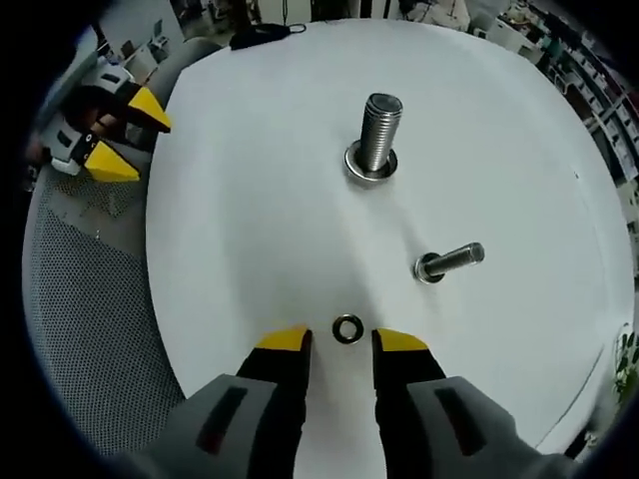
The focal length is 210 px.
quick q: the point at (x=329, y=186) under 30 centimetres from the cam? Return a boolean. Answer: True
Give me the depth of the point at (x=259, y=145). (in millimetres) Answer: 162 millimetres.
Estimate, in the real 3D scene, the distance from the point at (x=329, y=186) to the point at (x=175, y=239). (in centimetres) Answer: 13.7 centimetres.
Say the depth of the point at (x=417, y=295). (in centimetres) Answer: 12.8 centimetres.
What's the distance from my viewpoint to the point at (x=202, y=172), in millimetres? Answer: 158 millimetres.
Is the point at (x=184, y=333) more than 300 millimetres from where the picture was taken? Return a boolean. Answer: False
